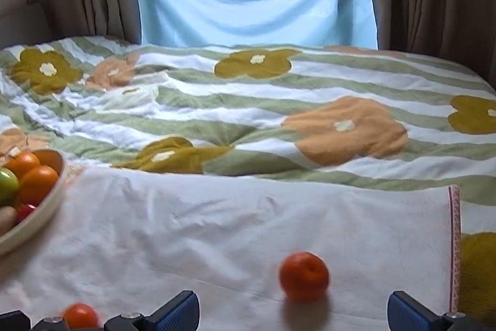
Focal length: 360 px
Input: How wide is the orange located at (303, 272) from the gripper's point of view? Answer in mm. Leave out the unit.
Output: 38
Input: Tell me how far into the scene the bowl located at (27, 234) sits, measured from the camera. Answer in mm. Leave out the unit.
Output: 320
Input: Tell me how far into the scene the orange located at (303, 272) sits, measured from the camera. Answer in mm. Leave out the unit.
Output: 262
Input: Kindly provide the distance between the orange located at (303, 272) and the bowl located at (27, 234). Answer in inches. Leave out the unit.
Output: 12
